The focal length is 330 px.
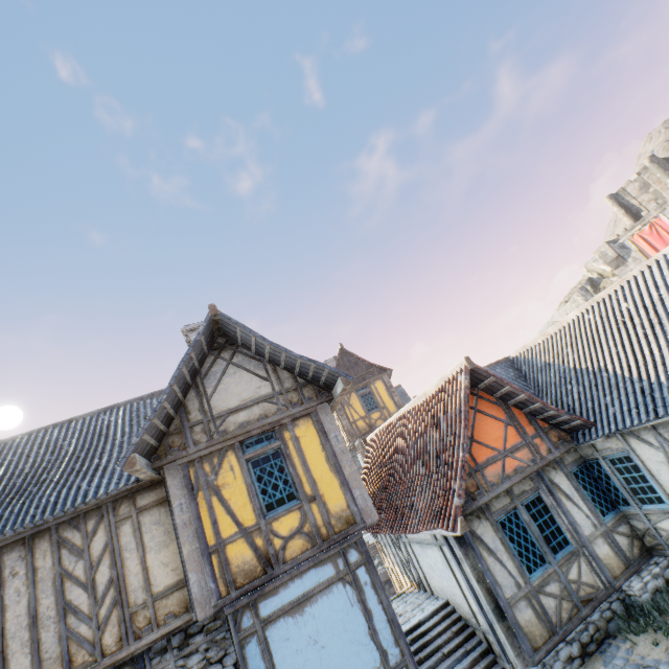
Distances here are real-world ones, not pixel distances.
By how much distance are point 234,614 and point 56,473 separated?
5.66 m

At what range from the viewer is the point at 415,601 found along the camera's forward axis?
9.46m

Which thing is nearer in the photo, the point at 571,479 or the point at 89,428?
the point at 571,479

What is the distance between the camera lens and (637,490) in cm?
816

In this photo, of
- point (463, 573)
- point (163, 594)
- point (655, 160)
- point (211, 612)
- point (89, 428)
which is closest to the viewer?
point (211, 612)

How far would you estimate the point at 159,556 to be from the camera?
734 cm

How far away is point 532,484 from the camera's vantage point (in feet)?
28.1

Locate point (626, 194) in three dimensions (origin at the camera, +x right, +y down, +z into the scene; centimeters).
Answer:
(3273, -1563, 3747)

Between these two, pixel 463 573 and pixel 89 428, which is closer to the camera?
pixel 463 573

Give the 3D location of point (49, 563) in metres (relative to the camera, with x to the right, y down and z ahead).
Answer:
(-5.91, 4.76, 6.94)

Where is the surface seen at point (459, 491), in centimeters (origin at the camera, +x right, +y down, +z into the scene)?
(259, 326, 694)

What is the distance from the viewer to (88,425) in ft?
32.0

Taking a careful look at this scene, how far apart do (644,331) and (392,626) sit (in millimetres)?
8636

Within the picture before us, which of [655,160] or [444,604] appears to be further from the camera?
[655,160]

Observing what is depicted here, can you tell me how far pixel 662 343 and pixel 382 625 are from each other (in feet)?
28.0

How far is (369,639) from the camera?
6586mm

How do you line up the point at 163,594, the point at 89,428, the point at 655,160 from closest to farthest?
1. the point at 163,594
2. the point at 89,428
3. the point at 655,160

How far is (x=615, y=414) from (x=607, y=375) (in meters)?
1.06

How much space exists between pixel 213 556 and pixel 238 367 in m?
4.17

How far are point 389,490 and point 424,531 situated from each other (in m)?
3.28

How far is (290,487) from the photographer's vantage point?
7.71 m

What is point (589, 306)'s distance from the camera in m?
9.84

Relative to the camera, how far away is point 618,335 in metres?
8.55
